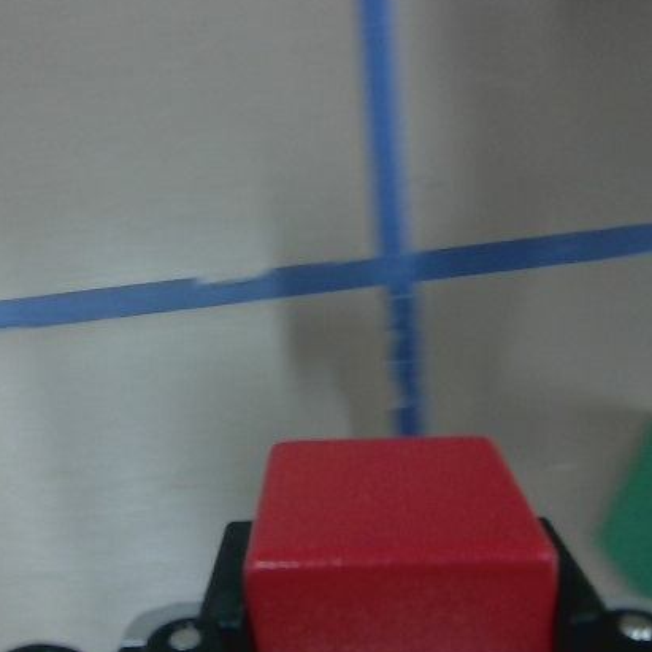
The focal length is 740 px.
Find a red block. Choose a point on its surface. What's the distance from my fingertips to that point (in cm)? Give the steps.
Where the fingertips would meet: pixel (384, 560), depth ~ 16.0 cm
Red block: pixel (403, 559), depth ~ 11.8 cm
Ahead = object depth - fingertip depth = 11.8 - 16.0 = -4.2 cm
Right of the fingertips ~ 0.0 cm
Down from the fingertips ~ -1.5 cm
Straight-line distance = sqrt(ahead**2 + right**2 + down**2) = sqrt((-4.2)**2 + 0.0**2 + (-1.5)**2) = 4.5 cm
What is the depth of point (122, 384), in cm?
26.0
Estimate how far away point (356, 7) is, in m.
0.243
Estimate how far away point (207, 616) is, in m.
0.118
